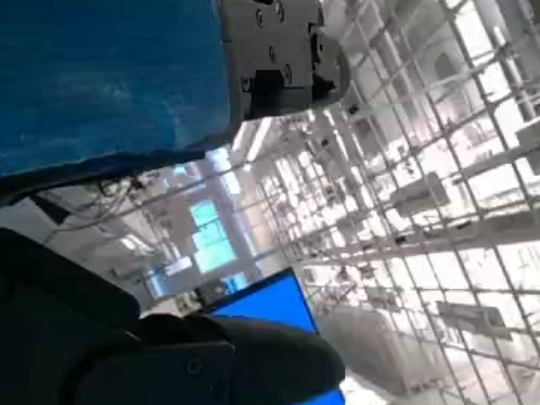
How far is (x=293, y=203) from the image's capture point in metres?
5.884

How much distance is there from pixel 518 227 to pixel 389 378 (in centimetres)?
292.2

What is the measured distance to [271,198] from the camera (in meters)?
5.744

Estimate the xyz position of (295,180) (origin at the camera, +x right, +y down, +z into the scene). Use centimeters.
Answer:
(24.7, -20.7, 589.1)

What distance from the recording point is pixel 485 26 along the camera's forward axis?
347.7 centimetres

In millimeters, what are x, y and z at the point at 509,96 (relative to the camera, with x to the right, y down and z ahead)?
(1406, -620, 3554)

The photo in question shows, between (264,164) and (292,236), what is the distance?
2.602 feet

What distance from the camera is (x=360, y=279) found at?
244.39 inches

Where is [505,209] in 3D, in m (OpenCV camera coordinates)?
(1.587, 0.051, 4.025)

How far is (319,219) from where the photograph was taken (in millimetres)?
6000

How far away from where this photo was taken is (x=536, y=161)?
3591 millimetres

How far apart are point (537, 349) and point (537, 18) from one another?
2354 millimetres

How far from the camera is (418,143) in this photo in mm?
4755

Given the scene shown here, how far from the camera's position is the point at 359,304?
20.522ft

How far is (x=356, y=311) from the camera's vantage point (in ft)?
20.438
